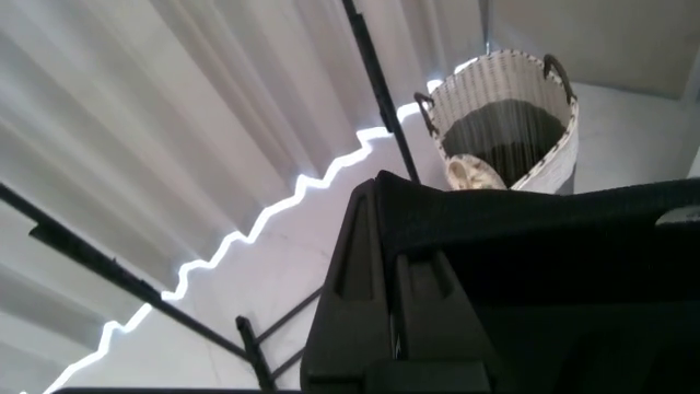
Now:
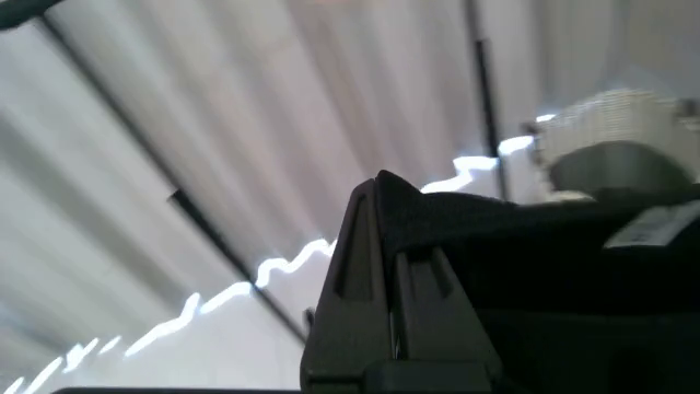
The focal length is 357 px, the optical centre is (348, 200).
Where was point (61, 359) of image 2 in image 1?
out of view
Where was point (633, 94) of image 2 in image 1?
[510, 55]
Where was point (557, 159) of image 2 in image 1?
[452, 124]
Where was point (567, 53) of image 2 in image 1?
[450, 20]
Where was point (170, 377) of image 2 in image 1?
out of view
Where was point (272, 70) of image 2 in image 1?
[148, 66]
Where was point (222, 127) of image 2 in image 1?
[101, 137]
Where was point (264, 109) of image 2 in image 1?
[147, 111]
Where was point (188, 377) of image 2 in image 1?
out of view
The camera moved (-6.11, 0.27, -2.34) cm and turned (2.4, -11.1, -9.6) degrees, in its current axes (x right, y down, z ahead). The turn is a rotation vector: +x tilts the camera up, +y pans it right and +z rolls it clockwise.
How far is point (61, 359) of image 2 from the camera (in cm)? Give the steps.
Match in image 1: out of view, so can't triangulate
Depth ≈ 152.6 cm
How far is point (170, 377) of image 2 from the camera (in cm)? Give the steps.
Match in image 1: out of view, so can't triangulate
Depth ≈ 131.9 cm
